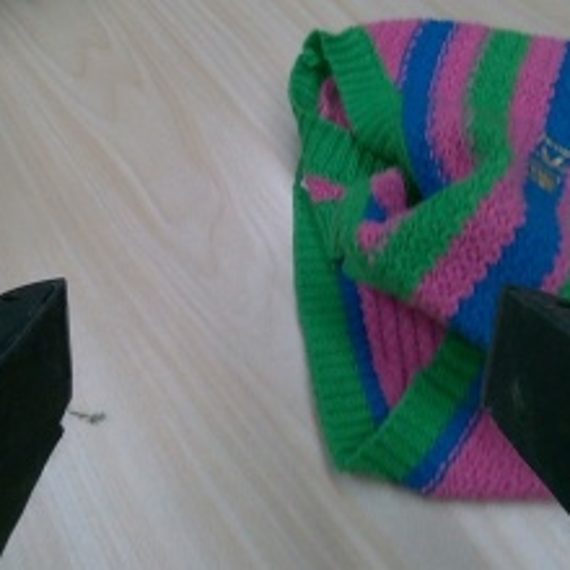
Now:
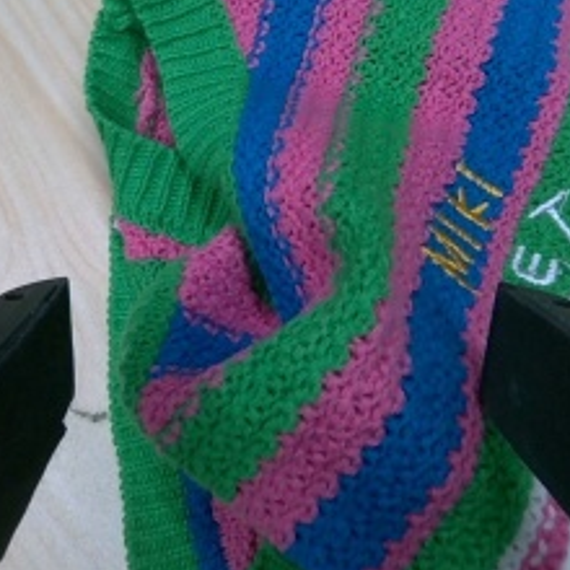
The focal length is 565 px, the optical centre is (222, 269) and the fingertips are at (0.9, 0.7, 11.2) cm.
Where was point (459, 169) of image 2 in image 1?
[543, 138]
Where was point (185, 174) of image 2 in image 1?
[355, 147]
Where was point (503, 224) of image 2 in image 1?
out of view
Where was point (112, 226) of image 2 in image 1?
[297, 188]
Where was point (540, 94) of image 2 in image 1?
out of view
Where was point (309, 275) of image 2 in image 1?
[455, 176]
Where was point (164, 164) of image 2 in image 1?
[343, 140]
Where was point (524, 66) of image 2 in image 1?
out of view
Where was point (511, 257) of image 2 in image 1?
out of view
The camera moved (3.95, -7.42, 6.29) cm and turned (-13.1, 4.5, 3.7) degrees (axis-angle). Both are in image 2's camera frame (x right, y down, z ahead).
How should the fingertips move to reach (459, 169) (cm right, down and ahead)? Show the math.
Same point in image 1: (543, 138)
Lens distortion: small
Without the rotation = (543, 138) rotated by (13.1, -4.5, -3.7) degrees = (498, -20)
Shift in y = -20 - 169 = -189 px
Pixels from centre = -20 - 269 = -289 px
Depth = (focal length * move down - pixels from centre * move ahead) / shift = (565 * (-7.42) - (-289) * 6.29) / (-189) = (-4192.3 - (-1817.81)) / (-189) = -2374.49 / (-189) = 12.6 cm
Right of the camera = (x - centre x) * depth / focal length = (459 - 222) * 12.6 / 565 = 5.3 cm
Down from the camera = (y - centre y) * depth / focal length = (169 - 269) * 12.6 / 565 = -2.2 cm
From the fingertips = (right, down, depth) - fingertips = (5.3, -2.2, 12.6) - (0.9, 0.7, 11.2) = (4.4, -2.9, 1.4) cm
Between the fingers? no
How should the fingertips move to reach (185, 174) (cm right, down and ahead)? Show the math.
Same point in image 1: (355, 147)
Lens distortion: small
Without the rotation = (355, 147) rotated by (13.1, -4.5, -3.7) degrees = (305, -2)
Shift in y = -2 - 174 = -176 px
Pixels from centre = -2 - 269 = -271 px
Depth = (focal length * move down - pixels from centre * move ahead) / shift = (565 * (-7.42) - (-271) * 6.29) / (-176) = (-4192.3 - (-1704.59)) / (-176) = -2487.71 / (-176) = 14.1 cm
Right of the camera = (x - centre x) * depth / focal length = (185 - 222) * 14.1 / 565 = -0.9 cm
Down from the camera = (y - centre y) * depth / focal length = (174 - 269) * 14.1 / 565 = -2.4 cm
From the fingertips = (right, down, depth) - fingertips = (-0.9, -2.4, 14.1) - (0.9, 0.7, 11.2) = (-1.8, -3.1, 2.9) cm
Between the fingers? no
